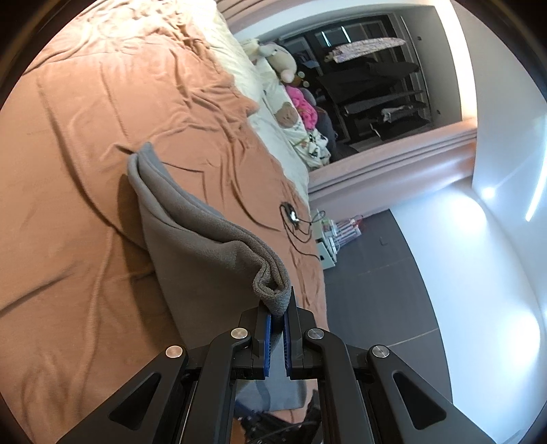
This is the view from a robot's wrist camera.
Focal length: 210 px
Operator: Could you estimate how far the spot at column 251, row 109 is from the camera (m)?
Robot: 0.688 metres
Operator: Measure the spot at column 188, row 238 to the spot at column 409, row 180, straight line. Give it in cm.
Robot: 207.4 centimetres
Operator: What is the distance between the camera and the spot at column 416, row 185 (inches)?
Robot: 66.0 inches
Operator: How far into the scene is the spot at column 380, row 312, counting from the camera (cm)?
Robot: 145.7 centimetres
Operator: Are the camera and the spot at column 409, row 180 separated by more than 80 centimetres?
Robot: Yes
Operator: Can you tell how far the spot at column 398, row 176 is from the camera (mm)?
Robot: 1613 millimetres
